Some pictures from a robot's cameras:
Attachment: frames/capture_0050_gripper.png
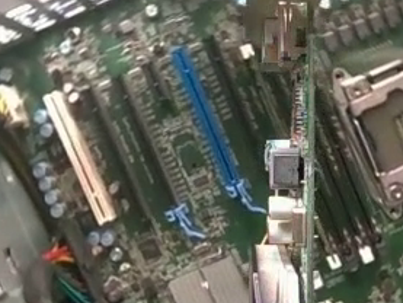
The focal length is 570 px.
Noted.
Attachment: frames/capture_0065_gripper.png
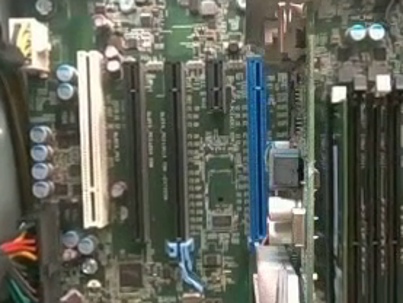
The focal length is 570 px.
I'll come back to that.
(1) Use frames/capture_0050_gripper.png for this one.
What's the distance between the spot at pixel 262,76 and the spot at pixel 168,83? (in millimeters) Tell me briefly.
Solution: Approximately 60 mm.
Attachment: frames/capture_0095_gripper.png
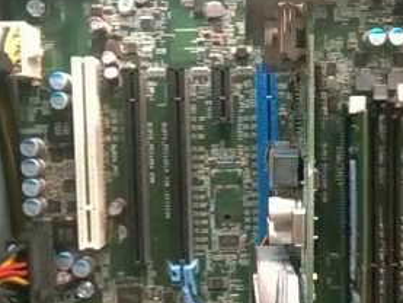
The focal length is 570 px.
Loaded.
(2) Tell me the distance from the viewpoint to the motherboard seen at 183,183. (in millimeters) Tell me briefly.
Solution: 268 mm, roughly.
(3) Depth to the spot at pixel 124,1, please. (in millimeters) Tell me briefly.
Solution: I'd estimate 270 mm.
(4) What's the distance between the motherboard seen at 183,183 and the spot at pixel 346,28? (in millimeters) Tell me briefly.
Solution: I get 104 mm.
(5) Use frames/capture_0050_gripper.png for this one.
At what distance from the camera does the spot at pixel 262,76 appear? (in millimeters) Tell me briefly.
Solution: Its depth is about 356 mm.
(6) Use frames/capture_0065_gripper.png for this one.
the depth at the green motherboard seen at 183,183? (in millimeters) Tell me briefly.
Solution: I'd say 291 mm.
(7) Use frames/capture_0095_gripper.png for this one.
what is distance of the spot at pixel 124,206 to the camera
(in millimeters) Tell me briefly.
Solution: The depth is 270 mm.
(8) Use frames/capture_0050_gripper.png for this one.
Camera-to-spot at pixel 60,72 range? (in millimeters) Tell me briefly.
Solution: That's 371 mm.
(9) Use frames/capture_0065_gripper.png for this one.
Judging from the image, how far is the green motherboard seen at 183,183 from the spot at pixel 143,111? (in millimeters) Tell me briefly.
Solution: That's roughly 41 mm.
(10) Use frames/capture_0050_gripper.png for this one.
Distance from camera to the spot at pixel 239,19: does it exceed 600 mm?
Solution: No.
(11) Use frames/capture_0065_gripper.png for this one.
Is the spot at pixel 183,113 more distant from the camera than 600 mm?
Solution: No.
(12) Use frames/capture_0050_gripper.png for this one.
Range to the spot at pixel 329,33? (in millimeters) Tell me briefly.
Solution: It's about 353 mm away.
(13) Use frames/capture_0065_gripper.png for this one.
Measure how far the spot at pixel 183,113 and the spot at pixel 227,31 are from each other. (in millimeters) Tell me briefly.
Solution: It comes to 47 mm.
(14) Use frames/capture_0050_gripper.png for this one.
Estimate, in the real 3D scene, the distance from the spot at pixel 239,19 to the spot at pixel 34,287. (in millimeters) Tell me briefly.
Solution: Looks like 199 mm.
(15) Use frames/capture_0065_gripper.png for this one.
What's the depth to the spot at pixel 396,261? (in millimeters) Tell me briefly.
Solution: Close to 284 mm.
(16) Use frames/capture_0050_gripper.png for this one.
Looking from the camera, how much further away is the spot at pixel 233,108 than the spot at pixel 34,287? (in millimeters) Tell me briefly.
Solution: Around 50 mm, I think.
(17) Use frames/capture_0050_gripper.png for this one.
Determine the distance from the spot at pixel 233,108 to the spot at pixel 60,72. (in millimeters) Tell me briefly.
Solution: Around 111 mm.
